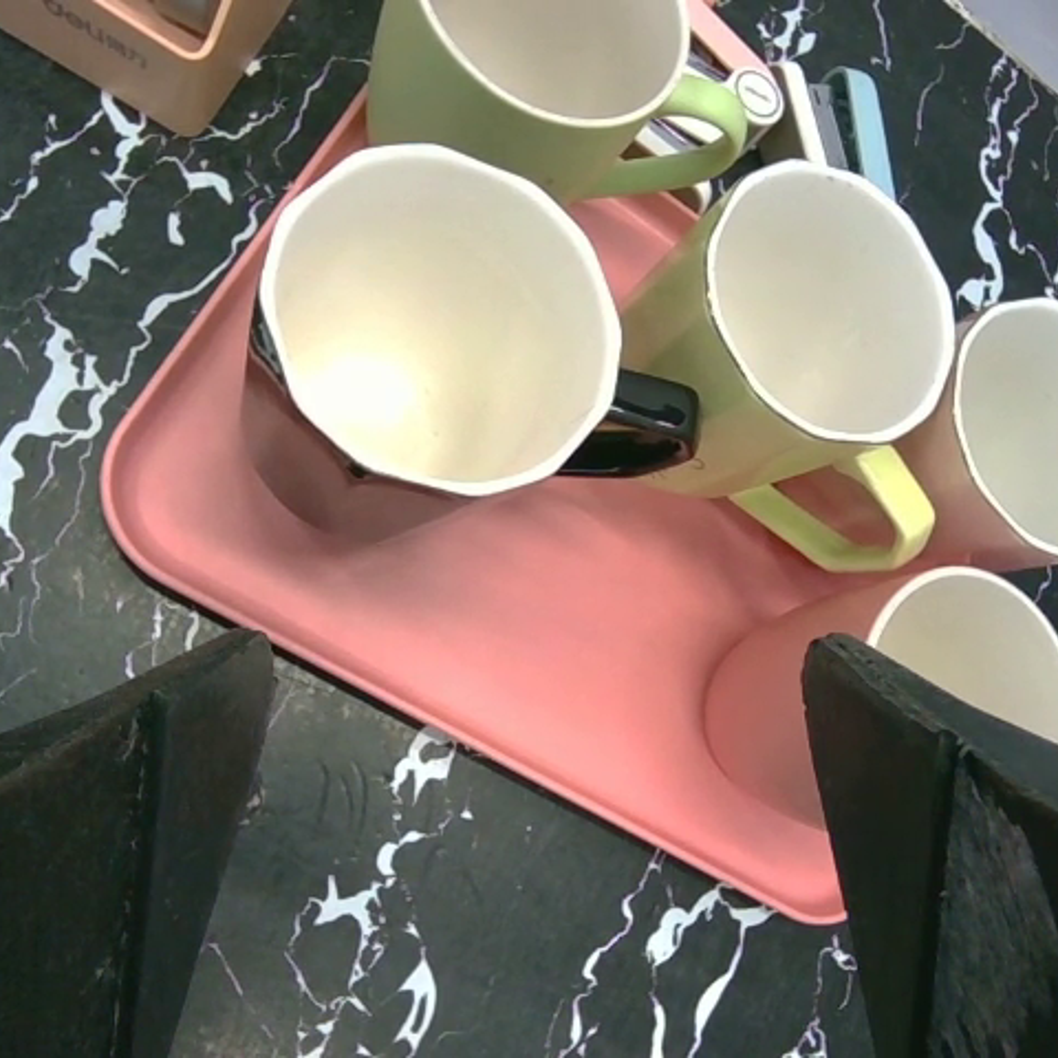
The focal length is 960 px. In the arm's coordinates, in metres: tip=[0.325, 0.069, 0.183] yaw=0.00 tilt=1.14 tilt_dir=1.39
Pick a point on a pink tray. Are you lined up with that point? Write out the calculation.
Pink tray: at (536, 622)
Spot straight below the gripper: (350, 709)
Error right in the picture ≈ 0.061 m
Error up in the picture ≈ 0.030 m
Picture right, in the arm's axes = (cos(yaw), sin(yaw)) = (cos(0.00), sin(0.00)) = (1.000, 0.000)
Picture up, in the arm's axes = (-sin(yaw), cos(yaw)) = (0.000, 1.000)
Move = error right * picture right + error up * picture up = 0.061 * (1.000, 0.000) + 0.030 * (0.000, 1.000) = (0.061, 0.030) m
New position = tip + move = (0.325, 0.069) + (0.061, 0.030) = (0.386, 0.099) m
Distance to move = sqrt(0.061^2 + 0.030^2) = 0.068 m
Lined up (within 0.02 m)? 0.068 >= 0.02, so no
